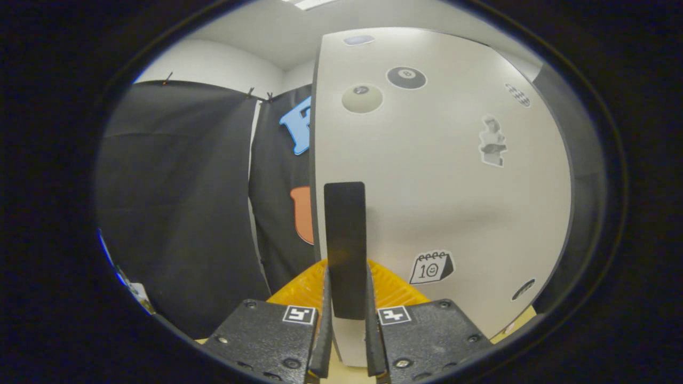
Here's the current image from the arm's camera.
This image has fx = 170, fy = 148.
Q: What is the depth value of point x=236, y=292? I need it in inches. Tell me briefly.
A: About 28.7 inches.
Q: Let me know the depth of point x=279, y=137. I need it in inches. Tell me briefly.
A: I'd estimate 40.5 inches.
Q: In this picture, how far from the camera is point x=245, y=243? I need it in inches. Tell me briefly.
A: It's about 36.1 inches away.
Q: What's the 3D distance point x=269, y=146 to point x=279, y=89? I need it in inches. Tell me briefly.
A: Best guess: 50.3 inches.
